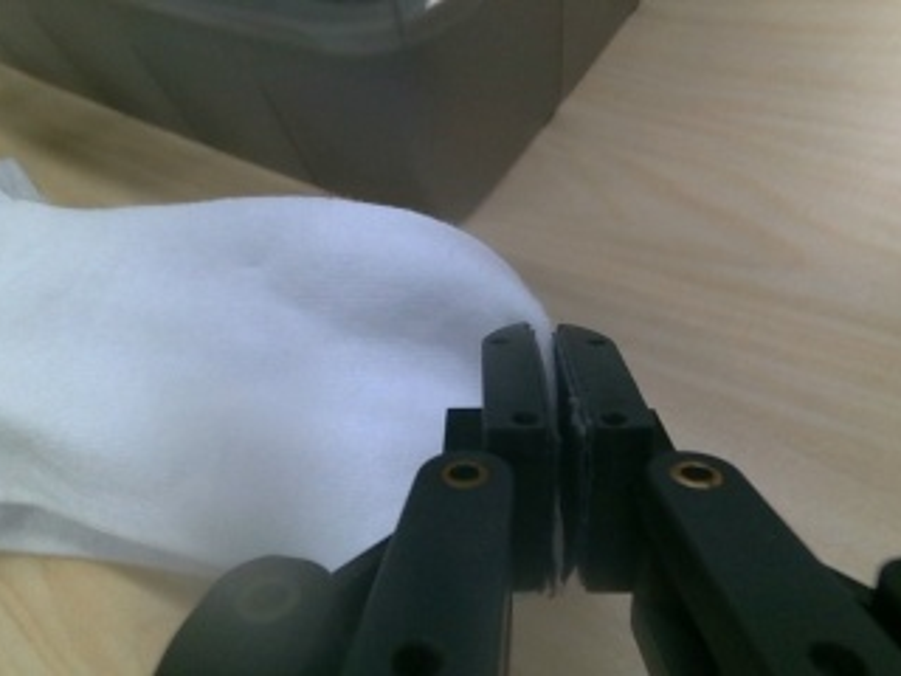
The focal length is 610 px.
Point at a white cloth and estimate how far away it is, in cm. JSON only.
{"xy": [184, 370], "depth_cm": 13.7}
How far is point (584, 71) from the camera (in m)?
0.229
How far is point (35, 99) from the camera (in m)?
0.274
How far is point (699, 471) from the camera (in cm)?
7.2
